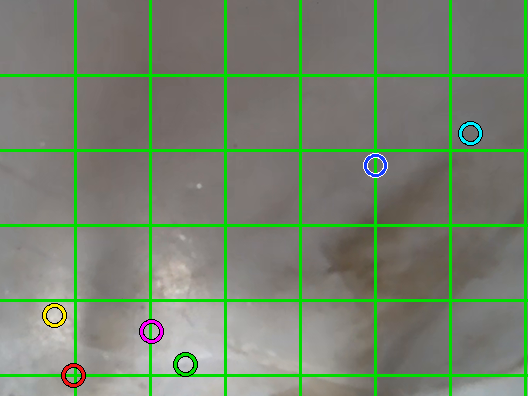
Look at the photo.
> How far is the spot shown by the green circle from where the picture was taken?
101 mm
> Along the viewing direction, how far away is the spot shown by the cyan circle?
84 mm
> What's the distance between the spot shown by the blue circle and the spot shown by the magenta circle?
50 mm
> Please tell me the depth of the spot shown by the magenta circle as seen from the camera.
97 mm
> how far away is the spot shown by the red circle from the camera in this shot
101 mm
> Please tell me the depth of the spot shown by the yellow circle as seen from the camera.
94 mm
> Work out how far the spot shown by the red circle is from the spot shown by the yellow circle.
15 mm
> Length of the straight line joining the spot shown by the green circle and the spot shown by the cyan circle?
63 mm
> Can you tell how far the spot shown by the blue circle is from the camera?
85 mm
